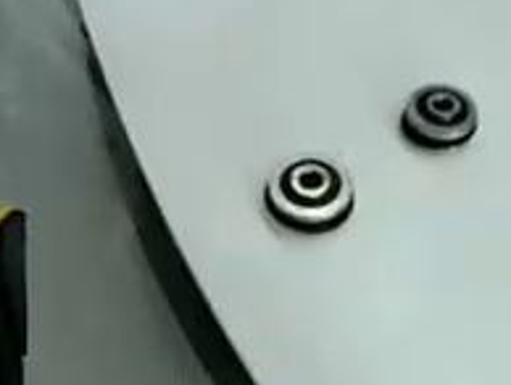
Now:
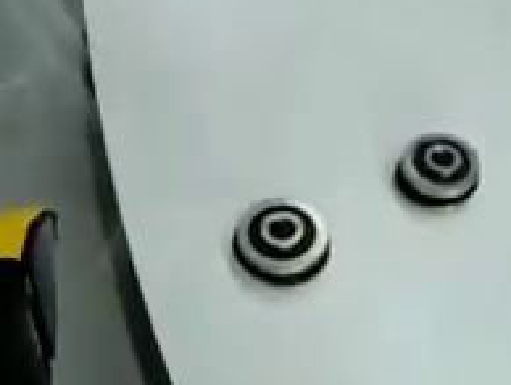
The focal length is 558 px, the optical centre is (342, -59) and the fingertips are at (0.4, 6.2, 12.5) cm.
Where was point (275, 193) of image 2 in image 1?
[299, 149]
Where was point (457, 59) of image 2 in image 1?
[440, 18]
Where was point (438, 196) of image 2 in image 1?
[442, 138]
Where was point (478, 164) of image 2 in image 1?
[475, 109]
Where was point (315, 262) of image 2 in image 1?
[342, 209]
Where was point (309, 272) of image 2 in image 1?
[338, 219]
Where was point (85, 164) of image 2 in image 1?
[95, 148]
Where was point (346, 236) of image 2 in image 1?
[366, 182]
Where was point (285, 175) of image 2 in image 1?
[298, 130]
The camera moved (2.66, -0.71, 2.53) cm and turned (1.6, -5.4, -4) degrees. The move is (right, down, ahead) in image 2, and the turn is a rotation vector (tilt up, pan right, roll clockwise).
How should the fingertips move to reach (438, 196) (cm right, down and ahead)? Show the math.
In image 1: (442, 138)
Lens distortion: too large to triangulate
Estimated depth ≈ 25.4 cm
Right of the camera ≈ 4.8 cm
Down from the camera ≈ 12.7 cm
From the fingertips = (right, down, depth) - fingertips = (4.8, 12.7, 25.4) - (0.4, 6.2, 12.5) = (4.4, 6.5, 12.9) cm
Is that point where the fingertips would close? no
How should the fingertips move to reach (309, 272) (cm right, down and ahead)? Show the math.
In image 1: (338, 219)
Lens distortion: significant, but it mostly cancels in the depth
With the camera's turn undone = (338, 219) rotated by (-1.6, 5.4, 4) degrees = (371, 240)
Disparity in x = 371 - 309 = 62 px
Pixels from centre = 371 - 342 = 29 px
Depth = (focal length · move right - pixels from centre · move ahead) / disparity = (558 · 2.66 - 29 · 2.53) / 62 = (1484.28 - 73.37) / 62 = 1410.91 / 62 = 22.8 cm
Right of the camera ≈ -1.5 cm
Down from the camera ≈ 15.5 cm
From the fingertips = (right, down, depth) - fingertips = (-1.5, 15.5, 22.8) - (0.4, 6.2, 12.5) = (-1.9, 9.3, 10.3) cm
Is that point where the fingertips would close? no
